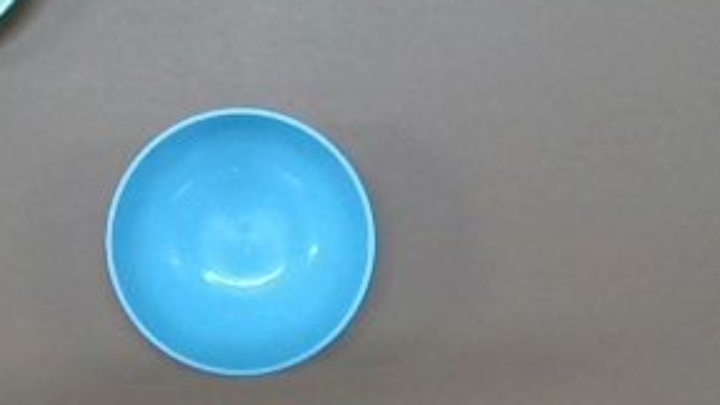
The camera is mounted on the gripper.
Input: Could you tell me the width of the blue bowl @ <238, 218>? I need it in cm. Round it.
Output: 14cm.
